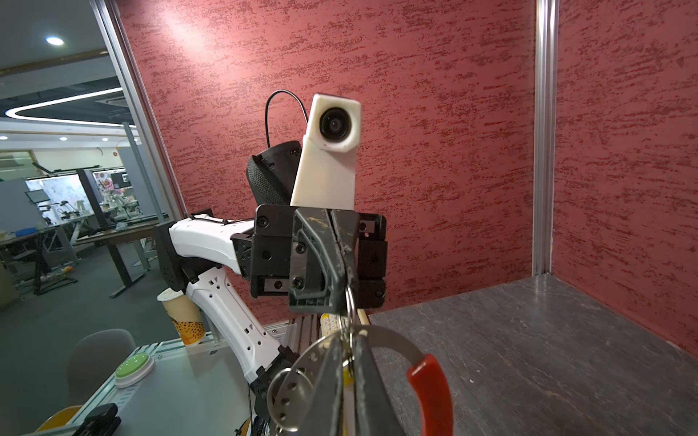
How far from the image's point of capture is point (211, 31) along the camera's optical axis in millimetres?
579

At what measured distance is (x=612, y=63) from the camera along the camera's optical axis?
0.51 meters

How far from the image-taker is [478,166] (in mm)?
704

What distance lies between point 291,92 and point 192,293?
1.571 feet

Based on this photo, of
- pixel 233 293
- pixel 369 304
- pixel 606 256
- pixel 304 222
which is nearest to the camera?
pixel 304 222

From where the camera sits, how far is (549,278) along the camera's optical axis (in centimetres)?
72.0

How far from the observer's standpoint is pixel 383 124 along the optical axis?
2.155 feet

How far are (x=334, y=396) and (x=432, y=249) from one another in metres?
0.74

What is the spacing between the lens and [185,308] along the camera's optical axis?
703 millimetres

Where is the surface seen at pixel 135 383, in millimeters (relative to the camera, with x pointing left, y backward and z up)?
(552, -644, -425)

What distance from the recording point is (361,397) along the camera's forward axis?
0.07 m

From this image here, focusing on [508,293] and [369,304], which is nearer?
[369,304]

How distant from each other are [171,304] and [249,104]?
1.843 ft

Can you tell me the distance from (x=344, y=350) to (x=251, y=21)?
0.72 metres

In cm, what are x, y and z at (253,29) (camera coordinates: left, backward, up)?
(21.8, -58.5, 40.9)

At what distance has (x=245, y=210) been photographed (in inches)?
27.00

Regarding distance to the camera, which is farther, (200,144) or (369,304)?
(200,144)

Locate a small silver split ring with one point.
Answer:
[351, 302]
